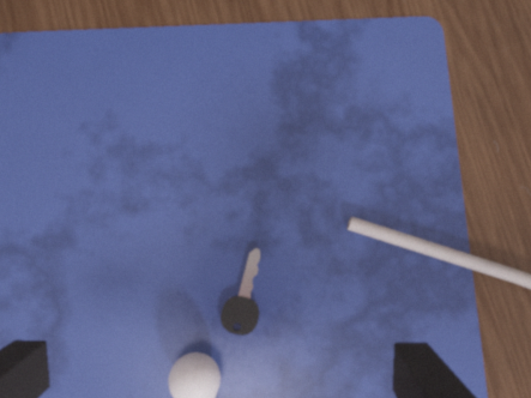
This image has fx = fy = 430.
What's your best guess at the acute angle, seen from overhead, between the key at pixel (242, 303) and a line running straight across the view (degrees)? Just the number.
75
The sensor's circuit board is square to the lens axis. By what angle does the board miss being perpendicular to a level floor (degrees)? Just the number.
81
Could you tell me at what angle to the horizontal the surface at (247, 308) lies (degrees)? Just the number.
1
